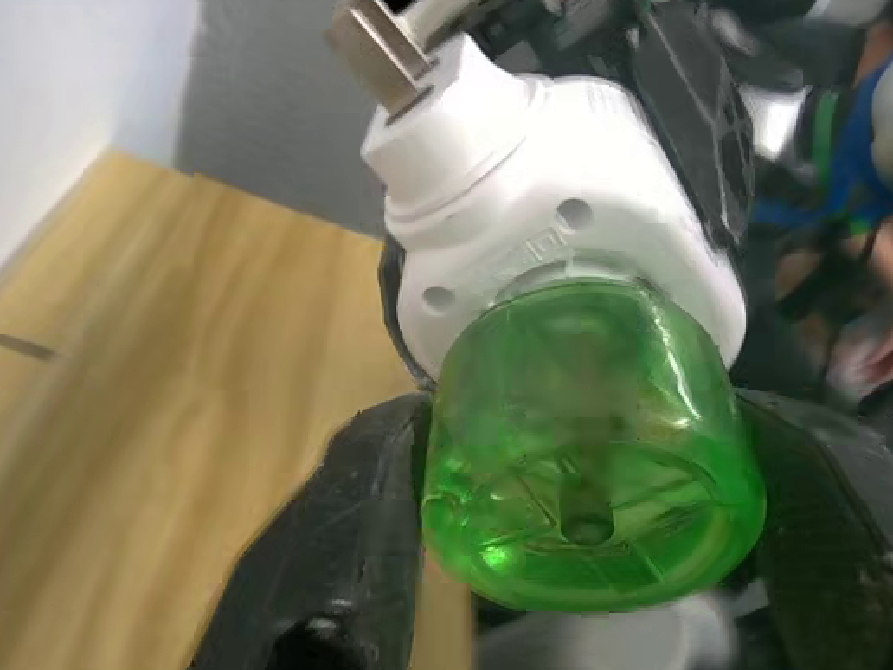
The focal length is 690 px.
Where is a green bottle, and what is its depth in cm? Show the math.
Location: (587, 449)
Edge pixels: (430, 442), (750, 442)
Apparent size = 750 − 430 = 320 px
True size ≈ 4.0 cm
Depth = focal length × true size / apparent size = 690 × 4.0 / 320 = 8.6 cm
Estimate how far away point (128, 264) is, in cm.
45.1
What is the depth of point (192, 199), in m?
0.530
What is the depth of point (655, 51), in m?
0.116
